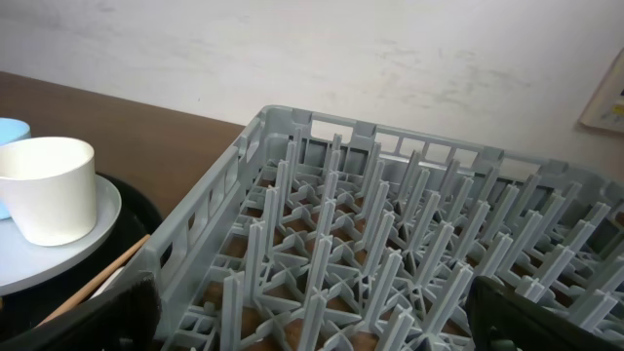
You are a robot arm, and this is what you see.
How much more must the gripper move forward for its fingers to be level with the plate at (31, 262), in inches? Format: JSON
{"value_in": 5.8}
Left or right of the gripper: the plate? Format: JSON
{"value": "left"}
